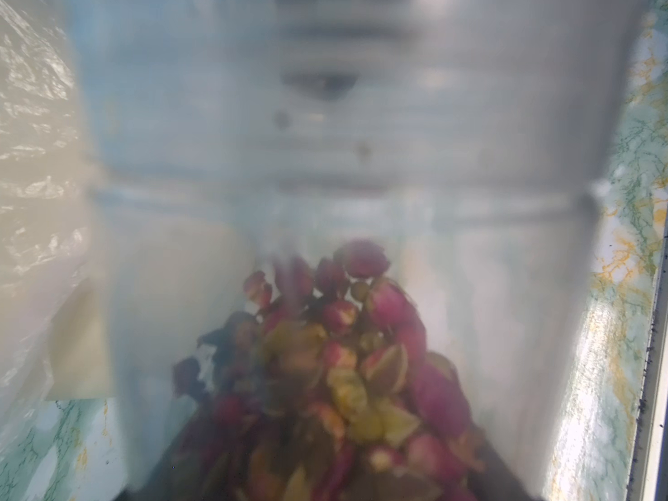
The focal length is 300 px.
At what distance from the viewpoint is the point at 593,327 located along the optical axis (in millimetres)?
249

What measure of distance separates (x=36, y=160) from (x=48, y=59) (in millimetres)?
36

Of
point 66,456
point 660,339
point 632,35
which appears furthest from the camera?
point 632,35

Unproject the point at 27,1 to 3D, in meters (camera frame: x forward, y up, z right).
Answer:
(0.100, 0.084, -0.111)

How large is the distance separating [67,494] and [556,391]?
0.42 metres

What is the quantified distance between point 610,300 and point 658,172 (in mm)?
131

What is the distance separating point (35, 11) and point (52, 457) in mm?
361

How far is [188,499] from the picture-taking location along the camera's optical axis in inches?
3.15

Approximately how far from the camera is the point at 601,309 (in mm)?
252

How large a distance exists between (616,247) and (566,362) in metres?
0.10

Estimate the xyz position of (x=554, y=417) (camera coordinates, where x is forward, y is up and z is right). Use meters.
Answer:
(0.238, -0.115, 0.162)

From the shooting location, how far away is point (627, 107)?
31.1 centimetres

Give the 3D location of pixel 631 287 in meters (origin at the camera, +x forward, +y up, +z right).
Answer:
(0.254, -0.027, 0.237)

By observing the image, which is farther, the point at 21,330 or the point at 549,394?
the point at 549,394

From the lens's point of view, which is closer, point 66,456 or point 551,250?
point 551,250

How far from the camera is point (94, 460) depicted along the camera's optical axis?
28.2 cm

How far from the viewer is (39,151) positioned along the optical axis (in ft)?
0.35

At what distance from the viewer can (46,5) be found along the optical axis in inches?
4.13

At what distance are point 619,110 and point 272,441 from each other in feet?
1.37

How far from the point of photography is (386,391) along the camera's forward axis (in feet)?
0.39

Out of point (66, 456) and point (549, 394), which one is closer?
point (549, 394)

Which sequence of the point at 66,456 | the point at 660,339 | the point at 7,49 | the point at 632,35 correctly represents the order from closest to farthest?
the point at 7,49 → the point at 660,339 → the point at 66,456 → the point at 632,35

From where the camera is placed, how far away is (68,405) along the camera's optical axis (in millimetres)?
307
